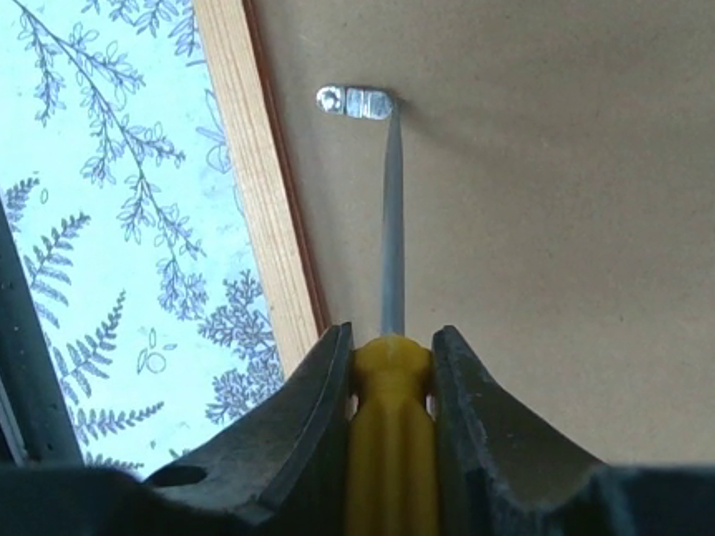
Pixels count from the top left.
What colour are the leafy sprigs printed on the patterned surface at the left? The printed sprigs are a bluish-purple colour.
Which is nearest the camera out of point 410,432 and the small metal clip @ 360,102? Point 410,432 is nearer.
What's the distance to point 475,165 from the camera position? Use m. I'd estimate 0.215 m.
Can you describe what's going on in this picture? A dark gripper is holding a tool with its thin metal shaft reaching toward a small shiny metal piece on a flat brown board. The board has a wooden edge along its left side, and beyond it is a pale surface printed with leaves and ferns.
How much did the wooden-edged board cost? The photo can't tell me that.
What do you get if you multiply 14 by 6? Multiplying 14 by 6 gives 84.
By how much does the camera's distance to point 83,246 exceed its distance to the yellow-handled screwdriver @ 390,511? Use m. It's 0.145 m farther away.
